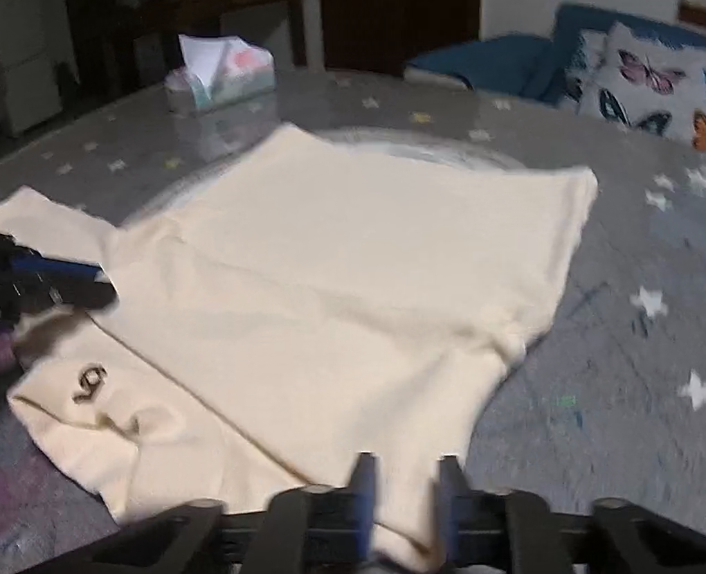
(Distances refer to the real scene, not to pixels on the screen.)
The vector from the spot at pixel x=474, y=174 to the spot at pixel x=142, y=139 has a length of thirty-eight centimetres.
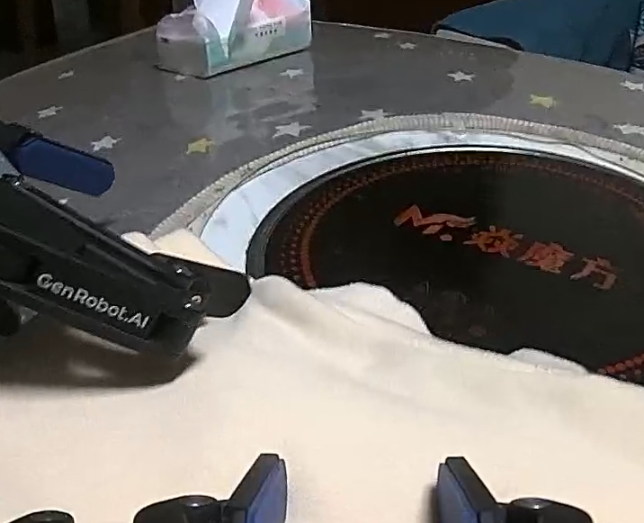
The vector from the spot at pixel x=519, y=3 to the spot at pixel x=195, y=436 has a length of one hundred fifty-one centimetres.
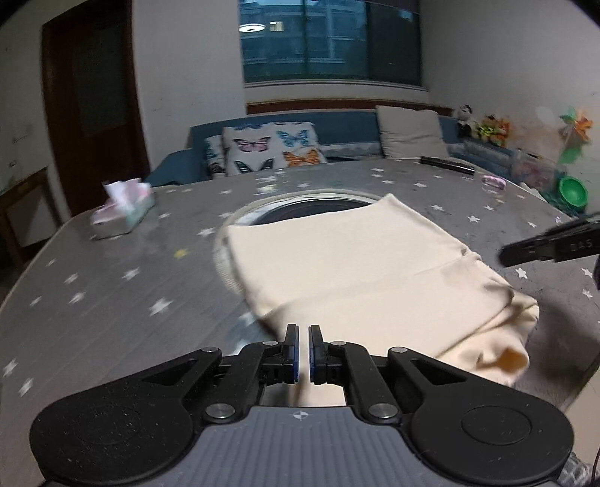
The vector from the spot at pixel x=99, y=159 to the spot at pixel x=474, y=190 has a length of two hundred fifty centimetres.
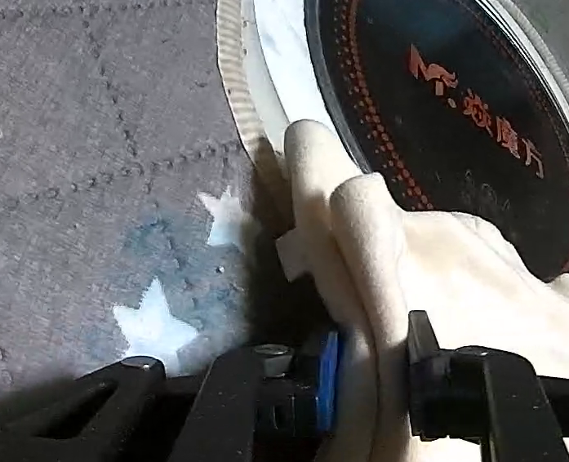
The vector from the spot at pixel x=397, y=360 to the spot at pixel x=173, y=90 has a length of ten centimetres.
